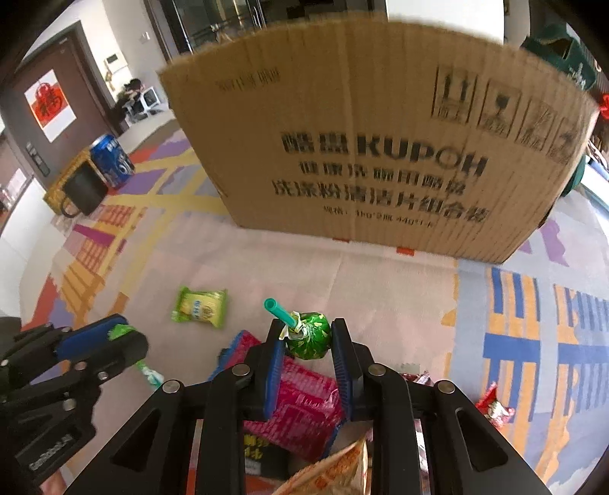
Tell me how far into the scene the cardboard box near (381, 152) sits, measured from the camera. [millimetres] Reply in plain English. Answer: In this image, the depth of the cardboard box near (381, 152) is roughly 98 mm.
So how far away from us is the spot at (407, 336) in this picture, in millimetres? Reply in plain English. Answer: The image puts the spot at (407, 336) at a depth of 133 mm.
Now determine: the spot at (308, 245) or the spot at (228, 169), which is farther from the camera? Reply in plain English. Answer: Of the spot at (308, 245) and the spot at (228, 169), the one sitting further away is the spot at (308, 245).
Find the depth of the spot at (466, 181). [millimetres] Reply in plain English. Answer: The spot at (466, 181) sits 93 mm from the camera.
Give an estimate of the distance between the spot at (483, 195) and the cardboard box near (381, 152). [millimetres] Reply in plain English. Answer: Measured in 3D, the distance from the spot at (483, 195) to the cardboard box near (381, 152) is 61 mm.
